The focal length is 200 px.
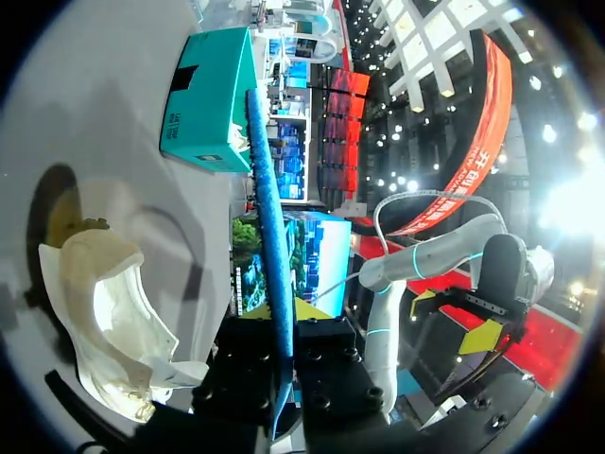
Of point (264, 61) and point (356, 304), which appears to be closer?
point (264, 61)

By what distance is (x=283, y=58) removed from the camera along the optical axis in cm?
411.4

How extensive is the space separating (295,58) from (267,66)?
6.424 feet

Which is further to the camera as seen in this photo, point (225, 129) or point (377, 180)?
point (377, 180)

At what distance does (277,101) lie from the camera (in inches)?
238.85

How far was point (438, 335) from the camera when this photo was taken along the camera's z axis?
11.501ft

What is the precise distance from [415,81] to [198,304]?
6.480 metres

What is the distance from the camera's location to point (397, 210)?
5.542 meters

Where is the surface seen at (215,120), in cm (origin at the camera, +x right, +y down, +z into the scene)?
(-13.9, -18.2, 28.9)

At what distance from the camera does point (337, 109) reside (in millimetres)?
6531

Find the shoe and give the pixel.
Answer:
(106, 316)

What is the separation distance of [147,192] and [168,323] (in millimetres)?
263

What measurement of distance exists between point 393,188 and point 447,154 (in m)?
2.291

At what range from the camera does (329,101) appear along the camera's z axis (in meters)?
6.438

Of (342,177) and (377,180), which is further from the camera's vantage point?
(342,177)

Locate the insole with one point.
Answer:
(271, 218)

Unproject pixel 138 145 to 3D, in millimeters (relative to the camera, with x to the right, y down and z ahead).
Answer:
(-247, -127, 221)

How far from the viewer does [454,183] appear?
343.4 cm

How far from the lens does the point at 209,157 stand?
1.295 ft
